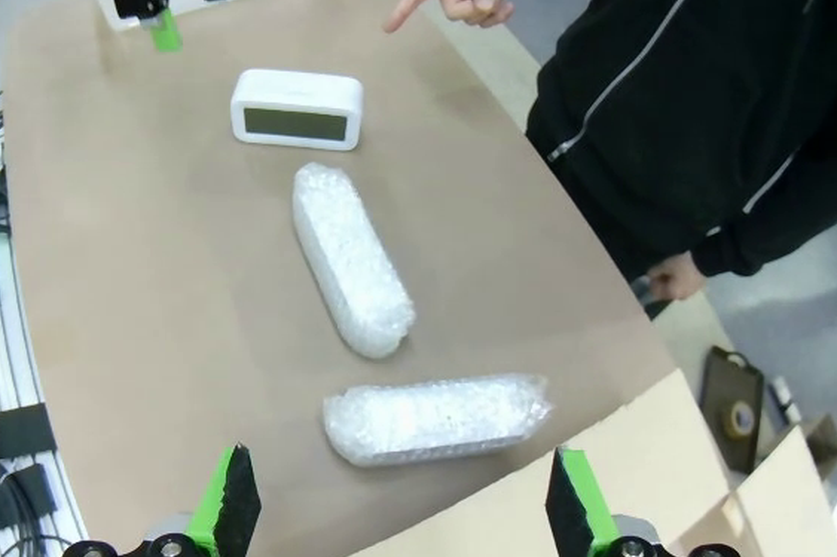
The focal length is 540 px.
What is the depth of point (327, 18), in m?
0.67
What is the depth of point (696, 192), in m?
0.52
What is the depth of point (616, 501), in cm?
34.3
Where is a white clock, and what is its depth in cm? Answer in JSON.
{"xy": [286, 107], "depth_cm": 51.5}
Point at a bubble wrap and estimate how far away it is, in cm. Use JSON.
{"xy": [367, 300], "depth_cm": 42.8}
